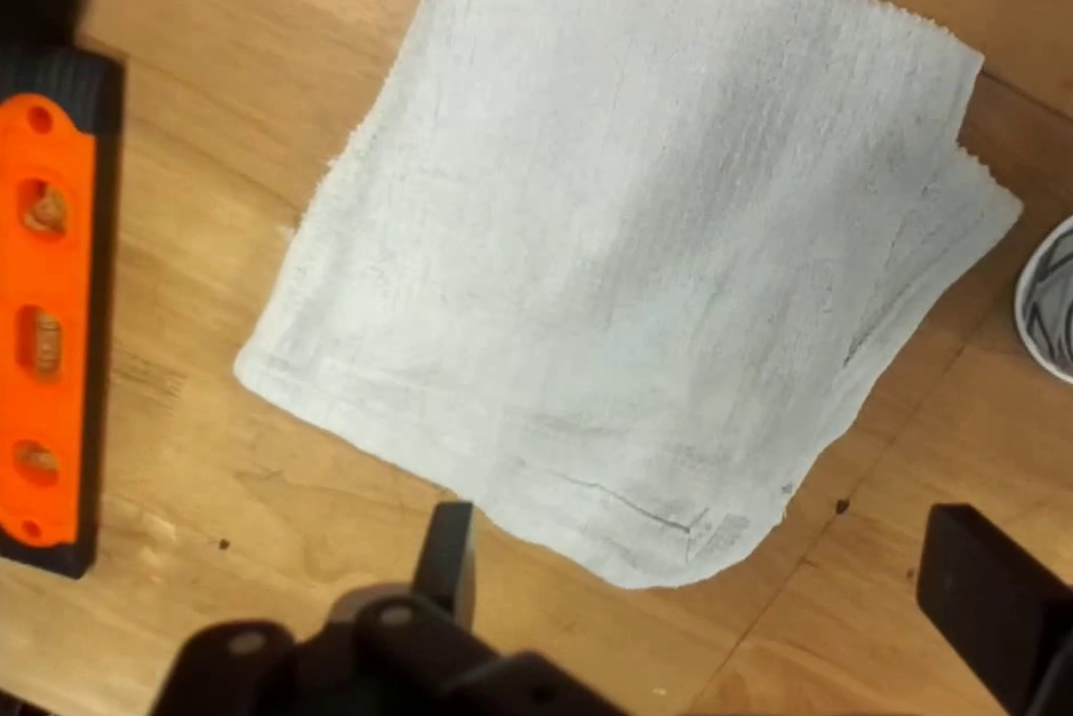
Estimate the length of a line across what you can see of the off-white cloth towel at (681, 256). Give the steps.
Physical span ~ 20.5 cm
Edges: (380, 92), (884, 367)
Apparent span = sqrt((884 - 380)**2 + (367 - 92)**2) = 574 px
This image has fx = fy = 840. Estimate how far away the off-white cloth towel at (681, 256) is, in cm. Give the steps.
Distance = focal length * physical span / apparent span = 840 * 20.5 / 574 = 30.0 cm
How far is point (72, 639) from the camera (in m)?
0.422
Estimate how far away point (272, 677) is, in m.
0.101
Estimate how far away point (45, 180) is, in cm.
30.9
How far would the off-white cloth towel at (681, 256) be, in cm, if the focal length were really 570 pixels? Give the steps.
Distance = focal length * physical span / apparent span = 570 * 20.5 / 574 = 20.4 cm
